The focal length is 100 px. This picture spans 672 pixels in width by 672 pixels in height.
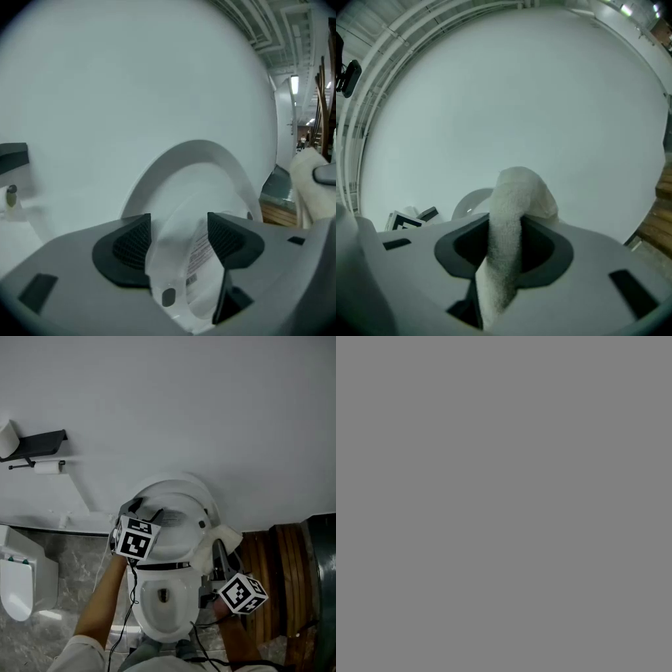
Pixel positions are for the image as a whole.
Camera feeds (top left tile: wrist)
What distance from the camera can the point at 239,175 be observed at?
0.196 m

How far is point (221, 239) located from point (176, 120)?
0.225 m

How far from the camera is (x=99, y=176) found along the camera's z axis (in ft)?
0.506

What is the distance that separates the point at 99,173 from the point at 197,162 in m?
0.166

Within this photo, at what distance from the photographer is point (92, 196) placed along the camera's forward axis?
0.149 metres

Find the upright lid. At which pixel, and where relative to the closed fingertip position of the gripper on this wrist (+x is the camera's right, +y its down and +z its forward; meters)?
(192, 164), offset (0.018, -0.058, 0.049)

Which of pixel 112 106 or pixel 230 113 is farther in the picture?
pixel 230 113

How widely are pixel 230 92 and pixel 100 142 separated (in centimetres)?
48.2

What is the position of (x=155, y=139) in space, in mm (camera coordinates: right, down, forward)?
(-26, -56, 196)

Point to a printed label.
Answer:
[199, 252]

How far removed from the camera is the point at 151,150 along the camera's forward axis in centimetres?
19.3

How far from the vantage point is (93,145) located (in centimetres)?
15.0

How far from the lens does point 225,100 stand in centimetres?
28.6

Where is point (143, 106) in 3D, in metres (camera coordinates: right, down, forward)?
(-0.051, -0.121, 0.177)

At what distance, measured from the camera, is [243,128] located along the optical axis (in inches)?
13.85

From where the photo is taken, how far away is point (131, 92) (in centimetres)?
16.3

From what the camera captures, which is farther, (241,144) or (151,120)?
(241,144)

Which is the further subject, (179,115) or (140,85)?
(179,115)

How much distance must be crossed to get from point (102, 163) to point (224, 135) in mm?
347
